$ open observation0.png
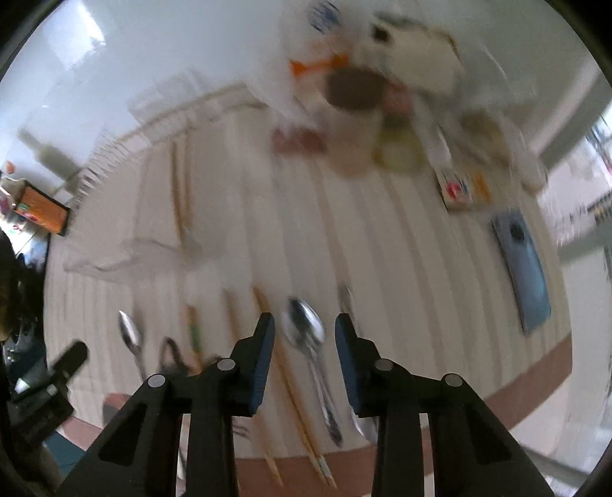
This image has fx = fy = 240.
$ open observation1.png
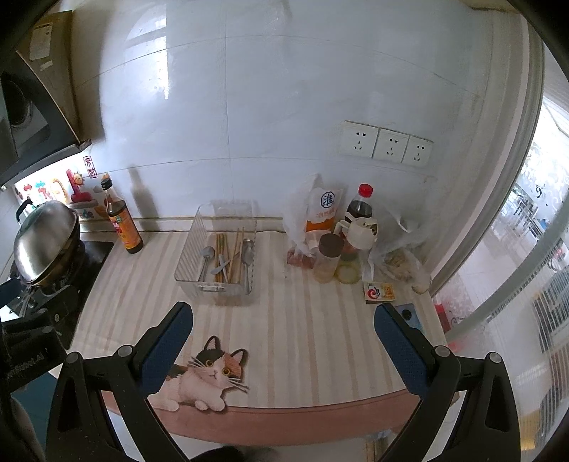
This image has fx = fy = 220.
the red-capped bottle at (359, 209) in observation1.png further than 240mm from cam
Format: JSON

{"estimate": true}

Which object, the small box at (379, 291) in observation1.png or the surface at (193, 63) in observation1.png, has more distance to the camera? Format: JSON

{"estimate": "small box at (379, 291) in observation1.png"}

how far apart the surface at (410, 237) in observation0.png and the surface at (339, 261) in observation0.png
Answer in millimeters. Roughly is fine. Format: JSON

{"estimate_mm": 84}

